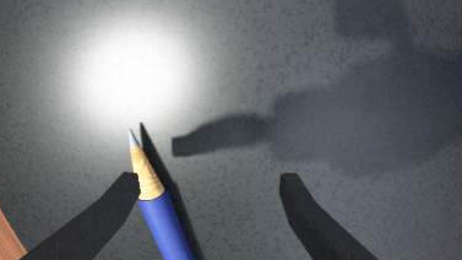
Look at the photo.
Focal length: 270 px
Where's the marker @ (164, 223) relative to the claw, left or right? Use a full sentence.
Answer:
Horizontally, the marker @ (164, 223) is offset from the gripper to the left.
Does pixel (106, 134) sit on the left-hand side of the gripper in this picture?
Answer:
yes
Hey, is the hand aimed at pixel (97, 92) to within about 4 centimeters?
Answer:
no
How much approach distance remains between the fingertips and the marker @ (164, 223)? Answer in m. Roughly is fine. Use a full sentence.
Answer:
The remaining forward travel before the fingers are even with the marker @ (164, 223) is 0.02 meters.
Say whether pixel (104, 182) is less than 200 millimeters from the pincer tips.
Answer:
yes
